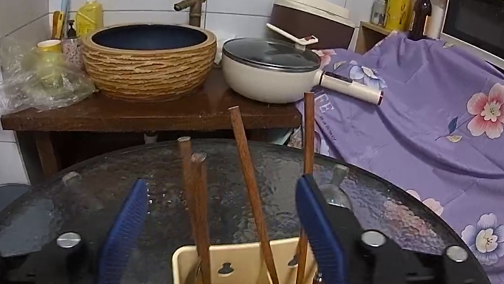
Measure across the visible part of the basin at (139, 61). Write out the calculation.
Real span ≈ 34.4 cm
Edge pixels: (84, 62), (213, 62)
Span in the image = 213 − 84 = 129 px
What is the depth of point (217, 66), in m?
1.043
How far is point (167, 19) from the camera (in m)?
1.080
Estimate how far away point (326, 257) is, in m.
0.080
